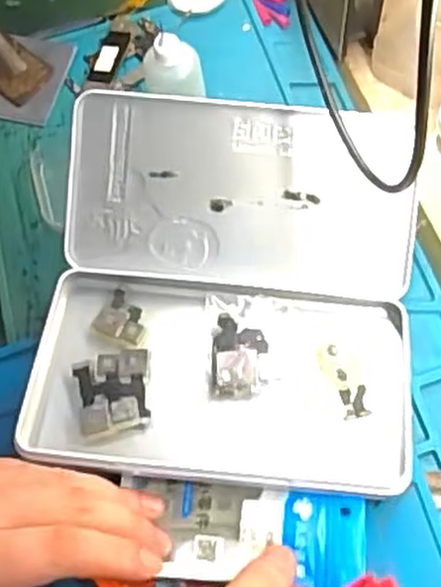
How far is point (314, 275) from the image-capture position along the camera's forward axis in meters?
0.421

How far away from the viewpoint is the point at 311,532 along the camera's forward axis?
1.245ft

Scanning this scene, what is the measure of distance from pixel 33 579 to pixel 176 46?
0.914ft

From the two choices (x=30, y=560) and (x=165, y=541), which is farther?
(x=165, y=541)

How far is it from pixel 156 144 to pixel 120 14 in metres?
0.165

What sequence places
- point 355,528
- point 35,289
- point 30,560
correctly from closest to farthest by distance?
point 30,560 → point 355,528 → point 35,289

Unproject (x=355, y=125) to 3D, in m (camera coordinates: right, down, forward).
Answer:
(0.075, -0.093, 0.400)

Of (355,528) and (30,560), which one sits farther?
(355,528)

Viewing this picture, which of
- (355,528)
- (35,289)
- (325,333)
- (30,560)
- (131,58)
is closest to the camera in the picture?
(30,560)

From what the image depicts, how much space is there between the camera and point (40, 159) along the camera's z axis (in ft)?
1.590

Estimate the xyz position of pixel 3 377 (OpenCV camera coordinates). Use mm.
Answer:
(-119, 43, 435)

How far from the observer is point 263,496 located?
1.275ft

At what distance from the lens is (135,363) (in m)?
0.410

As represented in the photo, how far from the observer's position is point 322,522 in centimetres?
38.1

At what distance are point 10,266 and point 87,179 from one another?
0.281ft

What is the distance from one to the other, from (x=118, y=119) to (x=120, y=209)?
5.2cm

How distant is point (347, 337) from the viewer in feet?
1.370

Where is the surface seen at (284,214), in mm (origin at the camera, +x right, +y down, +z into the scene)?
(37, -45, 420)

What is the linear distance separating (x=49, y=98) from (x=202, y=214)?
160 mm

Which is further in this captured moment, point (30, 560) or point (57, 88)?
point (57, 88)

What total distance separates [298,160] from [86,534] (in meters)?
0.212

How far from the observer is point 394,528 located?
1.270ft

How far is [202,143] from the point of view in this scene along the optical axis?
41.4 cm
